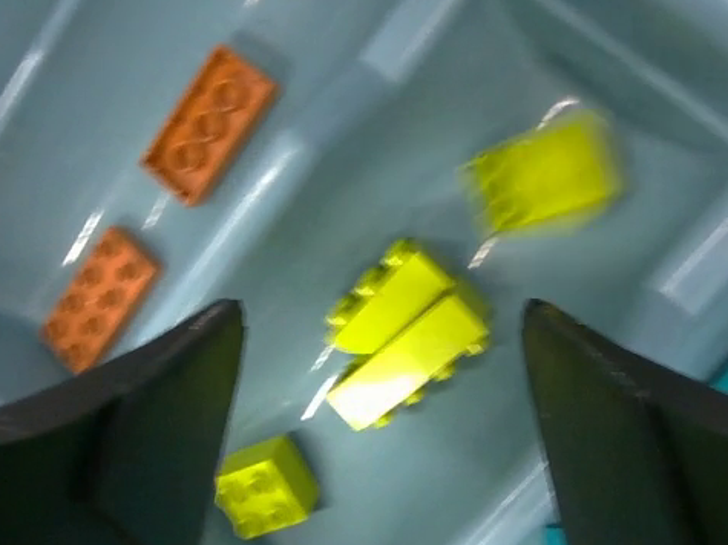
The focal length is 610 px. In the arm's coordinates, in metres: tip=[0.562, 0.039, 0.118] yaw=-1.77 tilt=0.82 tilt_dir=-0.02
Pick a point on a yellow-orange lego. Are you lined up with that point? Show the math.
Yellow-orange lego: at (267, 487)
Spot straight below the gripper: (420, 276)
Gap right in the image ≈ -0.066 m
Gap up in the image ≈ -0.091 m
Image right, in the arm's axes = (cos(yaw), sin(yaw)) = (cos(-1.77), sin(-1.77)) = (-0.198, -0.980)
Image up, in the arm's axes = (-sin(yaw), cos(yaw)) = (0.980, -0.198)
Move = gap right · image right + gap up · image up = -0.066 · (-0.198, -0.980) + (-0.091) · (0.980, -0.198) = (-0.076, 0.083) m
New position = tip + move = (0.562, 0.039) + (-0.076, 0.083) = (0.486, 0.122) m
Length of the move = √((-0.076)² + 0.083²) = 0.113 m
Lined up (within 0.02 m)? 0.113 ≥ 0.02, so no
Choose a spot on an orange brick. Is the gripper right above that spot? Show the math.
Orange brick: at (203, 138)
Spot straight below the gripper: (420, 276)
Gap right in the image ≈ -0.094 m
Gap up in the image ≈ 0.055 m
Image right, in the arm's axes = (cos(yaw), sin(yaw)) = (cos(-1.77), sin(-1.77)) = (-0.198, -0.980)
Image up, in the arm's axes = (-sin(yaw), cos(yaw)) = (0.980, -0.198)
Move = gap right · image right + gap up · image up = -0.094 · (-0.198, -0.980) + 0.055 · (0.980, -0.198) = (0.073, 0.081) m
New position = tip + move = (0.562, 0.039) + (0.073, 0.081) = (0.635, 0.120) m
Length of the move = √(0.073² + 0.081²) = 0.109 m
Lined up (within 0.02 m)? 0.109 ≥ 0.02, so no
